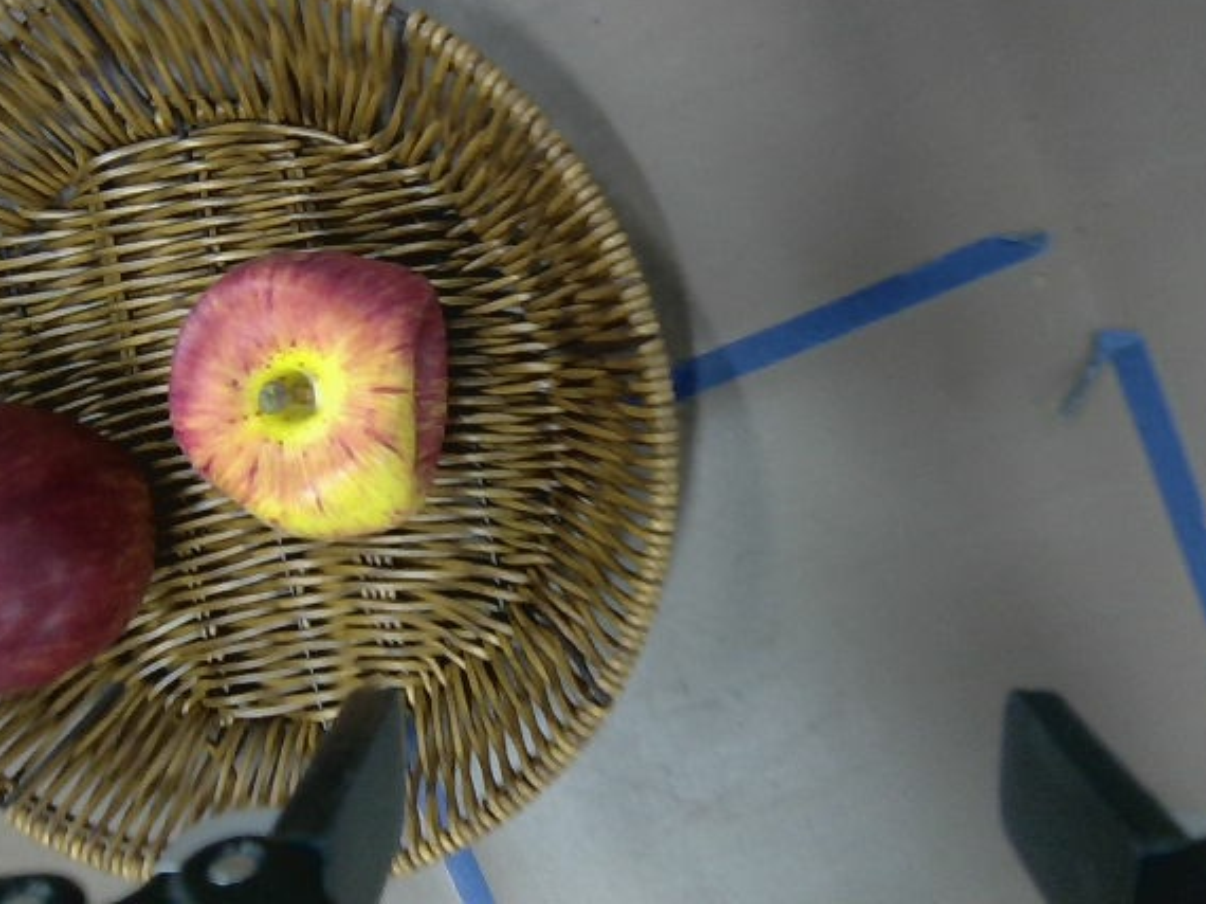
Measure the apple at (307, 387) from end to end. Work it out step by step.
Actual size: about 6.9 cm
Endpoints: (307, 252), (307, 536)
Size in the image = 536 - 252 = 284 px
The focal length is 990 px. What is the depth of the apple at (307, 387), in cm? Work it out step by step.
Depth = focal length * actual size / size in the image = 990 * 6.9 / 284 = 24.1 cm
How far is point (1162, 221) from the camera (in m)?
0.271
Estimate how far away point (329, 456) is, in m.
0.234
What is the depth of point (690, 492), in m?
0.297
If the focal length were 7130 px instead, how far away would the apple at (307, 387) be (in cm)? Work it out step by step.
Depth = focal length * actual size / size in the image = 7130 * 6.9 / 284 = 173.2 cm
